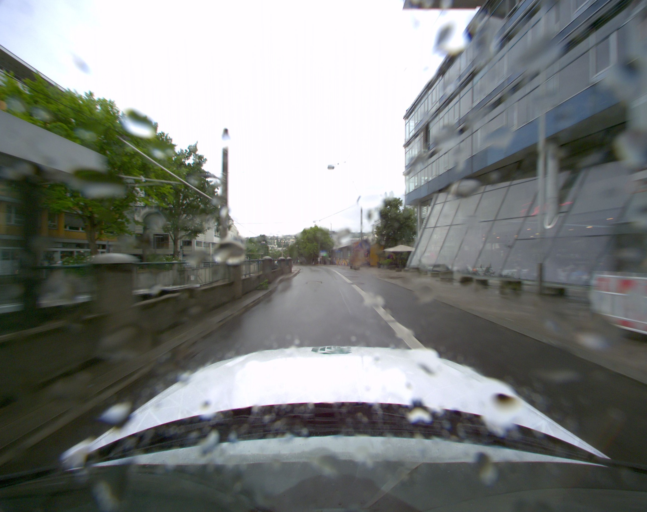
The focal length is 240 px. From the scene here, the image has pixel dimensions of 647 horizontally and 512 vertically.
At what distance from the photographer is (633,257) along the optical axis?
413 cm

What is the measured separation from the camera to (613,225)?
441 cm

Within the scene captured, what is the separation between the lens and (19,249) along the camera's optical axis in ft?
8.88

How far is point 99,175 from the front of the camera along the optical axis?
348 centimetres

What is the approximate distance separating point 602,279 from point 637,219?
3.78ft

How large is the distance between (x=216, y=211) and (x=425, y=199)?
3120cm

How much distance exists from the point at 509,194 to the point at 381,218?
22970 mm

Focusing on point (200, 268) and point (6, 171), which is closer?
point (6, 171)

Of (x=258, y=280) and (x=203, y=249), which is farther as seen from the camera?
(x=203, y=249)

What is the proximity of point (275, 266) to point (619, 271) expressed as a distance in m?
14.1

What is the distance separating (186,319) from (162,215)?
33.8m

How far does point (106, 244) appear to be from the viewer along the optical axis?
3255cm

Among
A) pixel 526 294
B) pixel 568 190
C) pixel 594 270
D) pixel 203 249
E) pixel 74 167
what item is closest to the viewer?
pixel 74 167

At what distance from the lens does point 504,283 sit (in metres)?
10.7

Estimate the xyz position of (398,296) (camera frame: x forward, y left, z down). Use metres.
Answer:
(8.60, -2.48, 1.48)

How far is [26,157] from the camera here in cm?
264

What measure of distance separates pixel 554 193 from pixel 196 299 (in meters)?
17.0

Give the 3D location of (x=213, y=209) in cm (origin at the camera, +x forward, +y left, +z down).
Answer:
(3949, 1871, -730)

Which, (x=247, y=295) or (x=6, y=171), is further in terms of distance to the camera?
(x=247, y=295)

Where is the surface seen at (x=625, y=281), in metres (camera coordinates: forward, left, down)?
(4.21, -5.17, 0.45)

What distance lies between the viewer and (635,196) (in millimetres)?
4251

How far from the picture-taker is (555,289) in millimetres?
9014

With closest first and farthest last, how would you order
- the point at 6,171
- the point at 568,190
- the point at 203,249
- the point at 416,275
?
the point at 6,171
the point at 568,190
the point at 416,275
the point at 203,249
